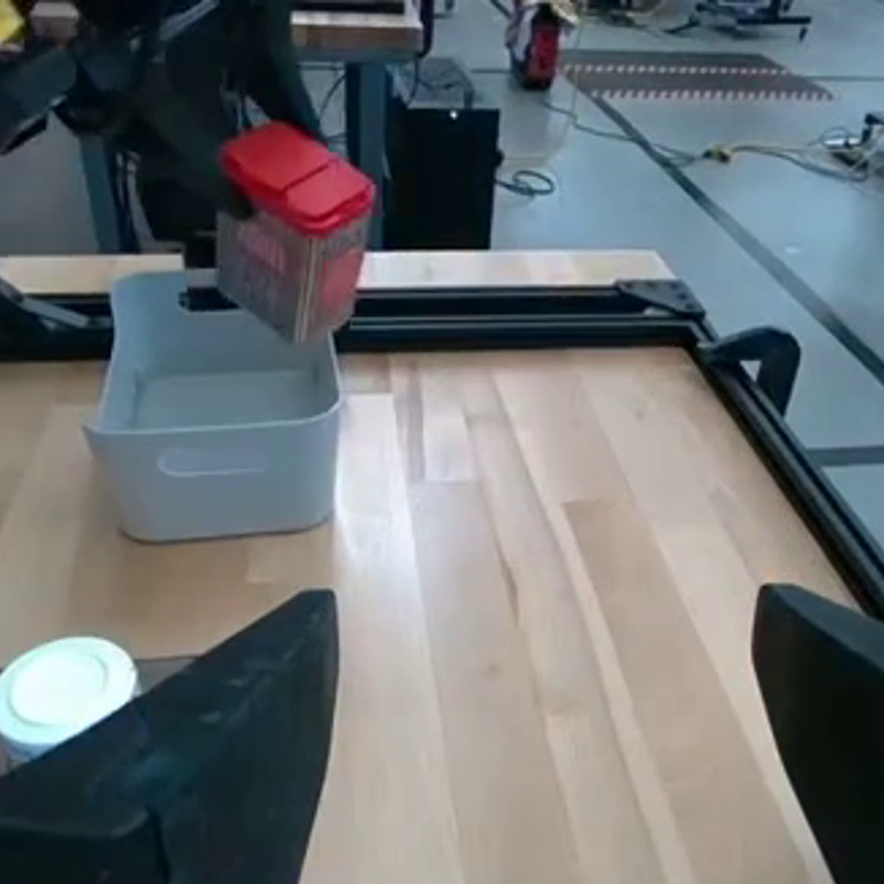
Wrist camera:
Does moving the white-lidded jar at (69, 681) a short way to the right in the image take it farther from the red lid? no
Which way would you flick the white-lidded jar, left or right from the camera's view, to shrink its gap to the red lid? right
Calling sorted(objects, key=lambda o: o.y) on pixel coordinates with y pointing down, which is last, the white-lidded jar or the red lid? the white-lidded jar
